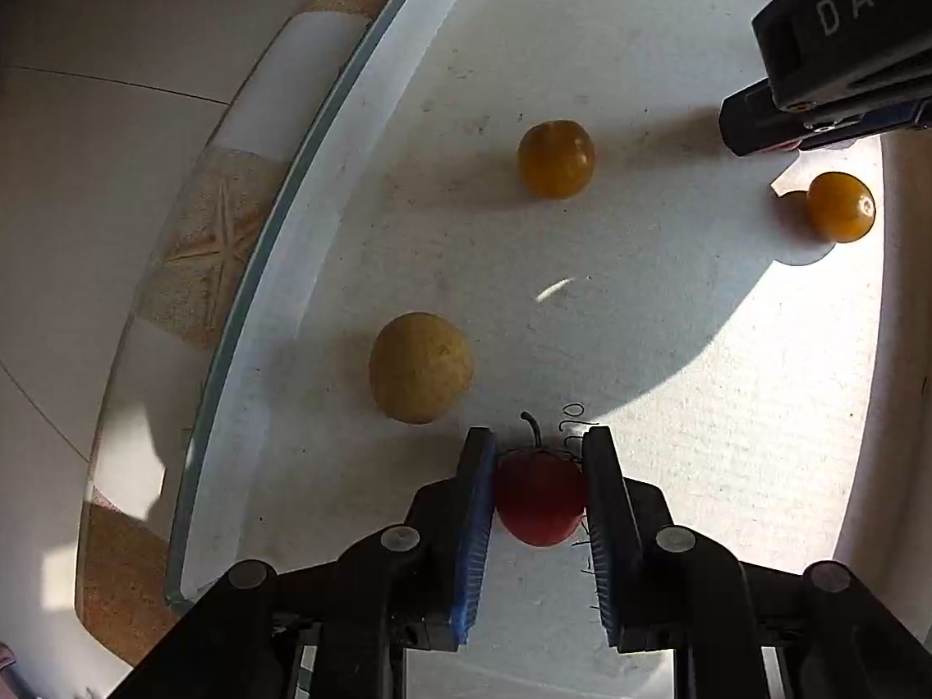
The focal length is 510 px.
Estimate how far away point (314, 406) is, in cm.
13.1
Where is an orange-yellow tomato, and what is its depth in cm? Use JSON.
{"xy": [557, 153], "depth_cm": 12.8}
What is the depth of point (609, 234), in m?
0.143
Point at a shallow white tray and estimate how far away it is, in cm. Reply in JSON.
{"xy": [666, 305], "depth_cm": 13.9}
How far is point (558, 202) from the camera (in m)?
0.145
